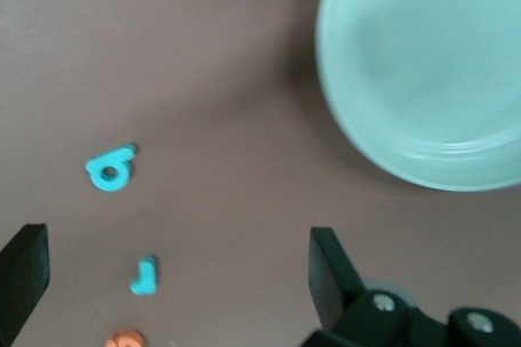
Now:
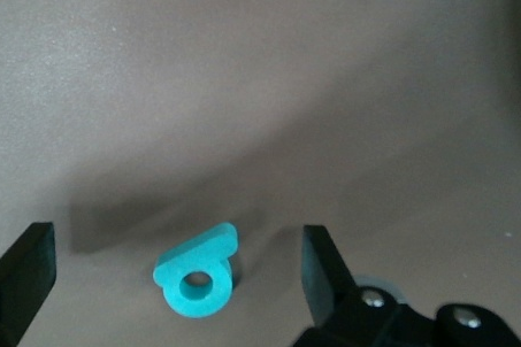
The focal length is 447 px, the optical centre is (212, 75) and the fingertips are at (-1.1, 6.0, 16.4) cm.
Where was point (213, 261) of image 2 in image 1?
[118, 162]
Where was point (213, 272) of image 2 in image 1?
[118, 167]
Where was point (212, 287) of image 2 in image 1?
[117, 175]
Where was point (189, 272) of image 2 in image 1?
[105, 167]
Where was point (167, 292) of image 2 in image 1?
[92, 176]
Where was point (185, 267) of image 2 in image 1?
[103, 164]
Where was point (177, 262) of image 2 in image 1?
[99, 161]
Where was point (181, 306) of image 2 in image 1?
[100, 184]
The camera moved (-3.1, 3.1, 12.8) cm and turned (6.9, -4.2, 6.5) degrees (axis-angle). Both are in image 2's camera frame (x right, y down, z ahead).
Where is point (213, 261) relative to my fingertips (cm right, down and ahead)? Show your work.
Same point in image 1: (118, 162)
Lens distortion: small
Corrected for the turn = (118, 162) rotated by (-6.9, 4.2, -6.5) degrees = (163, 227)
Disparity in x = 163 - 213 = -50 px
Pixels from centre = 163 - 212 = -49 px
Depth = (focal length · move right - pixels from centre · move ahead) / disparity = (447 · (-3.1) - (-49) · 12.8) / (-50) = (-1385.7 - (-627.2)) / (-50) = -758.5 / (-50) = 15.2 cm
Right of the camera = (x - centre x) · depth / focal length = (213 - 212) · 15.2 / 447 = 0.0 cm
Down from the camera = (y - centre y) · depth / focal length = (261 - 75) · 15.2 / 447 = 6.3 cm
From the fingertips = (right, down, depth) - fingertips = (0.0, 6.3, 15.2) - (-1.1, 6.0, 16.4) = (1.1, 0.3, -1.2) cm
Between the fingers? yes
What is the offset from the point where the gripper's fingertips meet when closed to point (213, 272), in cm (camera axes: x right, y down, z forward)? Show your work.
Same point in image 1: (118, 167)
Lens distortion: small
Corrected for the turn = (118, 167) rotated by (-6.9, 4.2, -6.5) degrees = (163, 232)
Disparity in x = 163 - 213 = -50 px
Pixels from centre = 163 - 212 = -49 px
Depth = (focal length · move right - pixels from centre · move ahead) / disparity = (447 · (-3.1) - (-49) · 12.8) / (-50) = (-1385.7 - (-627.2)) / (-50) = -758.5 / (-50) = 15.2 cm
Right of the camera = (x - centre x) · depth / focal length = (213 - 212) · 15.2 / 447 = 0.0 cm
Down from the camera = (y - centre y) · depth / focal length = (272 - 75) · 15.2 / 447 = 6.7 cm
From the fingertips = (right, down, depth) - fingertips = (0.0, 6.7, 15.2) - (-1.1, 6.0, 16.4) = (1.1, 0.7, -1.2) cm
Between the fingers? yes
